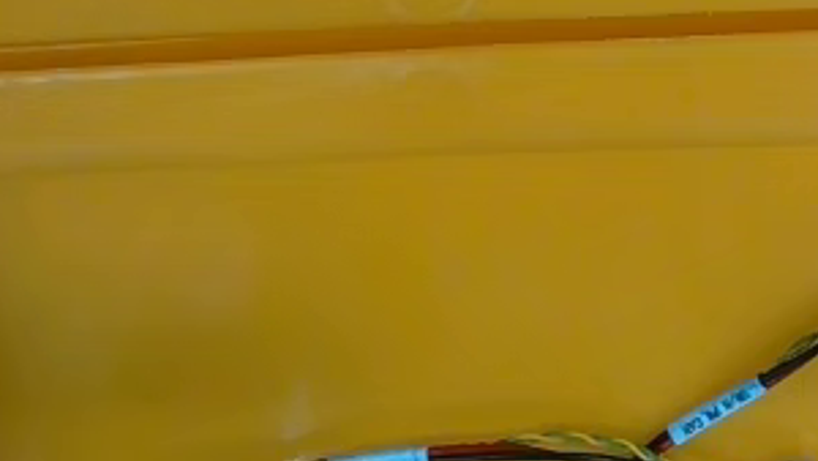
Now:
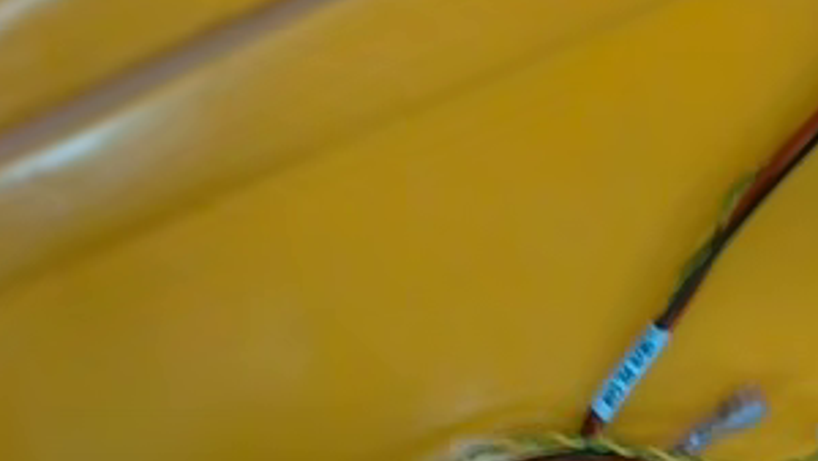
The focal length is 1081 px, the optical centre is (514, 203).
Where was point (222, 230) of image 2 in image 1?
[432, 162]
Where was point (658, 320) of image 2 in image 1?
[761, 376]
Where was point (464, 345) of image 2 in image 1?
[588, 338]
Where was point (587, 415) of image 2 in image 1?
[660, 436]
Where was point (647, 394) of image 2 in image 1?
[716, 435]
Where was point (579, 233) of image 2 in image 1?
[732, 279]
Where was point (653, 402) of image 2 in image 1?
[717, 444]
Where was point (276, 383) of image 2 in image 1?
[406, 312]
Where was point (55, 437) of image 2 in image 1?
[176, 288]
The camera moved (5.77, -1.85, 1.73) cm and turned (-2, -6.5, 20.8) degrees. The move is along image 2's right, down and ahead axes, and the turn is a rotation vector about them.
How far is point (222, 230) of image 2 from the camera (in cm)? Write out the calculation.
Same point in image 1: (432, 162)
Lens distortion: small
Without the rotation = (432, 162) rotated by (2, 6.5, -20.8) degrees = (536, 135)
Disparity in x = 536 - 222 = 314 px
Pixels from centre = 536 - 514 = 22 px
Depth = (focal length · move right - pixels from centre · move ahead) / disparity = (1081 · 5.77 - 22 · 1.73) / 314 = (6237.37 - 38.06) / 314 = 6199.31 / 314 = 19.7 cm
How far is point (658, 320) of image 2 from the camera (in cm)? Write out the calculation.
Same point in image 1: (761, 376)
Lens distortion: small
Without the rotation = (761, 376) rotated by (2, 6.5, -20.8) degrees = (931, 219)
Disparity in x = 931 - 658 = 273 px
Pixels from centre = 931 - 514 = 417 px
Depth = (focal length · move right - pixels from centre · move ahead) / disparity = (1081 · 5.77 - 417 · 1.73) / 273 = (6237.37 - 721.41) / 273 = 5515.96 / 273 = 20.2 cm
